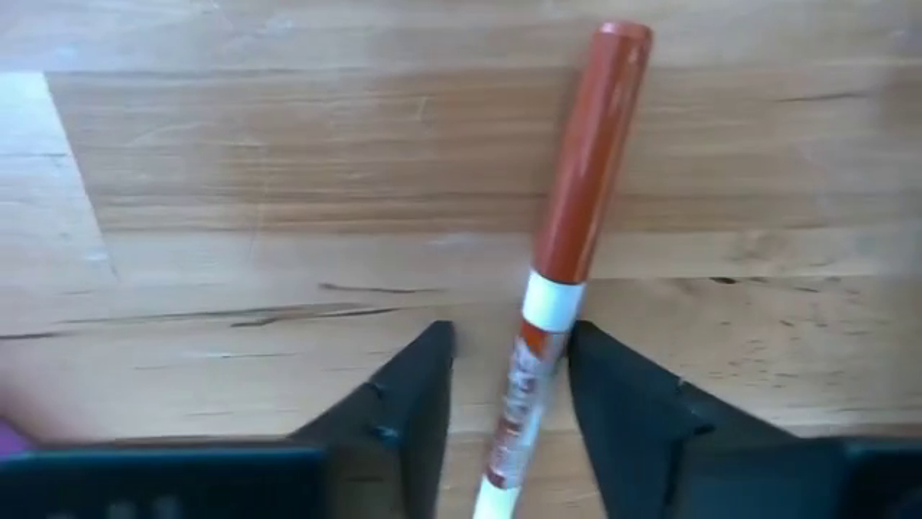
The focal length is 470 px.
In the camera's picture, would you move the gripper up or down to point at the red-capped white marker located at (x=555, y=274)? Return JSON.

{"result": "up"}

